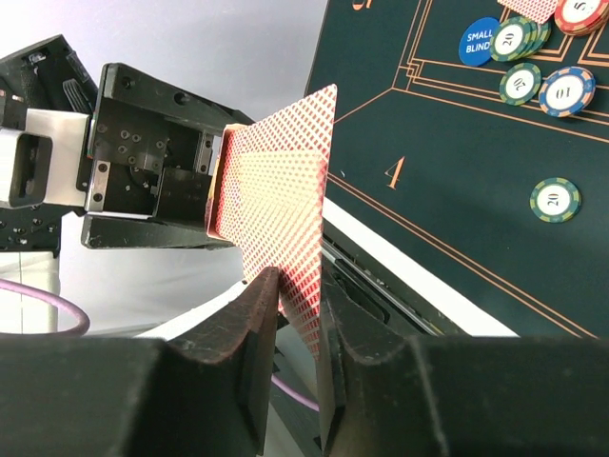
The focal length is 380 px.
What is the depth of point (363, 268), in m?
0.555
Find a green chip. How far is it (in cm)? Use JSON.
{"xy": [555, 202], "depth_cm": 33.2}
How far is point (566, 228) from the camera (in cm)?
33.0
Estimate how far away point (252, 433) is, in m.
0.072
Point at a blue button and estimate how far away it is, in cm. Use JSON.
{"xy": [474, 47], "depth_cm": 40.0}
